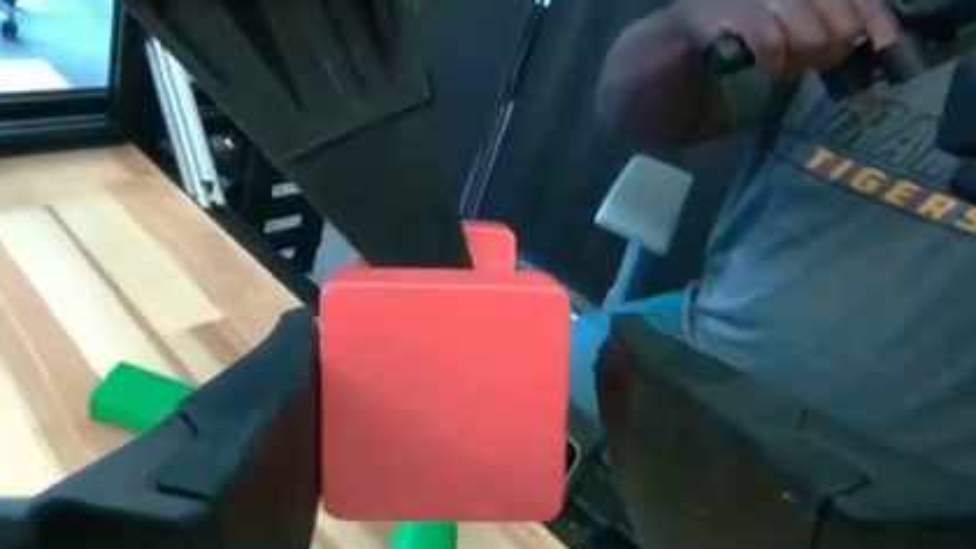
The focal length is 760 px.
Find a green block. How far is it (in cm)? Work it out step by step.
Location: (138, 396)
Edges: (129, 428), (148, 373)
Size in pixels = sqrt((148 - 129)^2 + (428 - 373)^2) = 58 px
Actual size ≈ 2.8 cm
Depth = focal length * actual size / size in pixels = 760 * 2.8 / 58 = 36.7 cm
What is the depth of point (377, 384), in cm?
9.2
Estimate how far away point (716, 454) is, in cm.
7.1
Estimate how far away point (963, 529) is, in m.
0.045
